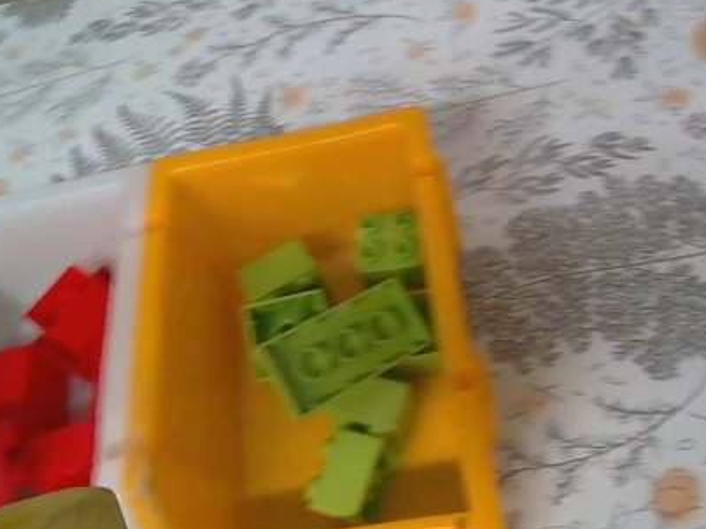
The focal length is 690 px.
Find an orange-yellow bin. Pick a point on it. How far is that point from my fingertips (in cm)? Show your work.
Where the fingertips would meet: at (465, 515), depth: about 9.3 cm
Orange-yellow bin: at (219, 466), depth: about 27.4 cm
Ahead = object depth - fingertip depth = 27.4 - 9.3 = 18.1 cm
Right of the fingertips: about -9.7 cm
Down from the fingertips: about 5.0 cm
Straight-line distance = sqrt(ahead^2 + right^2 + down^2) = sqrt(18.1^2 + (-9.7)^2 + 5.0^2) = 21.1 cm
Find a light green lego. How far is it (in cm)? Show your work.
Location: (286, 268)
Edge pixels: (240, 285), (313, 261)
Apparent size = sqrt((313 - 240)^2 + (285 - 261)^2) = 77 px
Real size: about 3.5 cm
Depth = focal length * real size / apparent size = 690 * 3.5 / 77 = 31.4 cm
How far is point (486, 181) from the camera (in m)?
0.359
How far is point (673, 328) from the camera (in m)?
0.306
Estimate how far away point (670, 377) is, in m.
0.296
